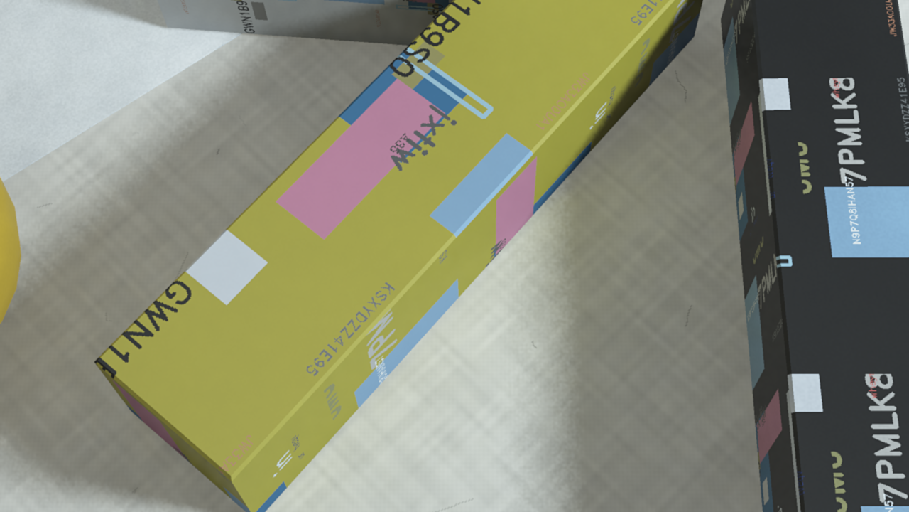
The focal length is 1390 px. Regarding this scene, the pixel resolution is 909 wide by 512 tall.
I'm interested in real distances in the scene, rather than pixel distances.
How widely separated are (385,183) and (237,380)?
0.06m

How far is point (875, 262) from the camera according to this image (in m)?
0.33

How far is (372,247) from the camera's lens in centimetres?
33.7

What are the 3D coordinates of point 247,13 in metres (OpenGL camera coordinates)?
(-0.059, 0.069, -0.398)

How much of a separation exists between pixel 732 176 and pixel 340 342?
0.13 meters

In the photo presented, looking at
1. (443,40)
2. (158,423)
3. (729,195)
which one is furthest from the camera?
(729,195)

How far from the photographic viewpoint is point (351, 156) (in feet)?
1.14

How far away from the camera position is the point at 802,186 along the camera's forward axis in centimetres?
33.7

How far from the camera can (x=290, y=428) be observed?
326mm

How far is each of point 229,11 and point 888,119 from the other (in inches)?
7.23

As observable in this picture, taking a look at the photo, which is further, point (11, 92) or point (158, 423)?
point (11, 92)

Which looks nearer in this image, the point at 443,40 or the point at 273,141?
the point at 443,40

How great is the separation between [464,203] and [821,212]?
0.09 m

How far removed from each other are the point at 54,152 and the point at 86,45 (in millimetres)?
36

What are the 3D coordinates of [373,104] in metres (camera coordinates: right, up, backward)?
(-0.021, 0.038, -0.353)

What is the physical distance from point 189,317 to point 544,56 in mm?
112

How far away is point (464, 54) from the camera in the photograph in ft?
1.18

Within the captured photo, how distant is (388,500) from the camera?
0.35 metres

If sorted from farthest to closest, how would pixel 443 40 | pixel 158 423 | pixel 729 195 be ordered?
pixel 729 195
pixel 443 40
pixel 158 423

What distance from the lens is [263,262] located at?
1.102 feet

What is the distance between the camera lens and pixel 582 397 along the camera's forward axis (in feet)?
1.19

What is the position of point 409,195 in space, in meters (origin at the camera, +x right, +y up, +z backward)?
(-0.011, 0.015, -0.343)
